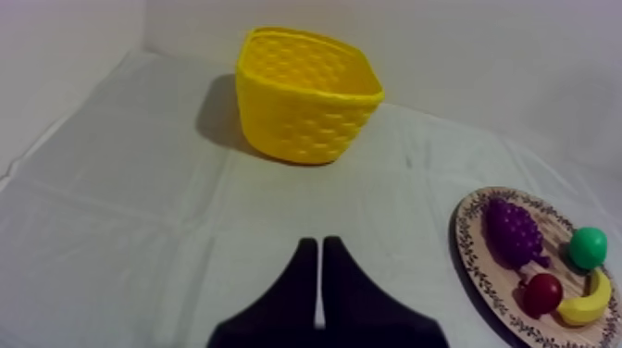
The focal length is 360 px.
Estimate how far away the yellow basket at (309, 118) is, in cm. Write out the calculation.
Actual size ~ 16.9 cm
Edges: (236, 82), (370, 113)
Size in the image = sqrt((370 - 236)**2 + (113 - 82)**2) = 138 px
Distance from the camera = focal length * actual size / size in the image = 360 * 16.9 / 138 = 44.1 cm
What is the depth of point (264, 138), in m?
0.450
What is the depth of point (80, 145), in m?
0.403
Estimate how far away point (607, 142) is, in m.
0.723
